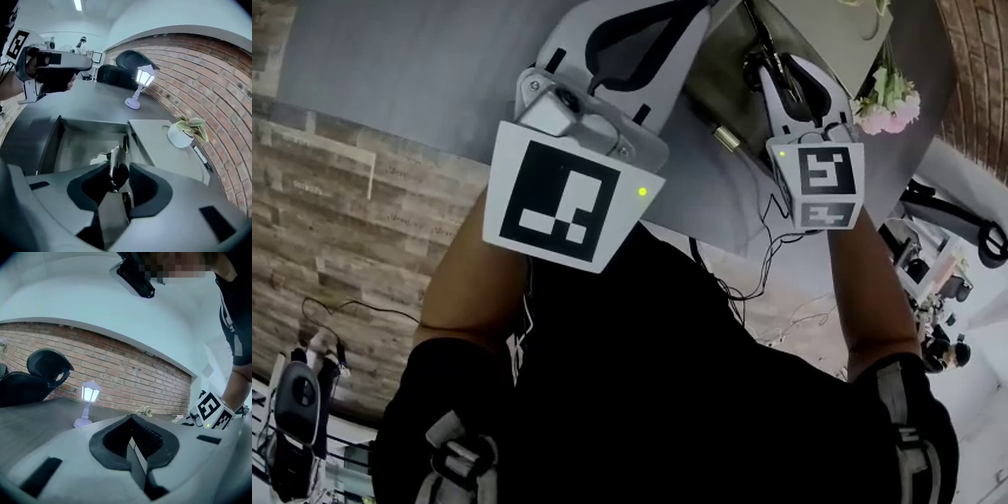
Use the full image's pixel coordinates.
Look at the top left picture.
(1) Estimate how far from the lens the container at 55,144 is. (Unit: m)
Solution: 0.097
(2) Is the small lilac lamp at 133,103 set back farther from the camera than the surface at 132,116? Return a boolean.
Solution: True
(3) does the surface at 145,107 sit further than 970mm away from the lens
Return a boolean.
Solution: False
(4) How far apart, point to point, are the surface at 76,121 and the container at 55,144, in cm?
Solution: 6.0
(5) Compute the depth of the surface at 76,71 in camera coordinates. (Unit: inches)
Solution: 4.3
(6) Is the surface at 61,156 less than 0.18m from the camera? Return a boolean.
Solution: True
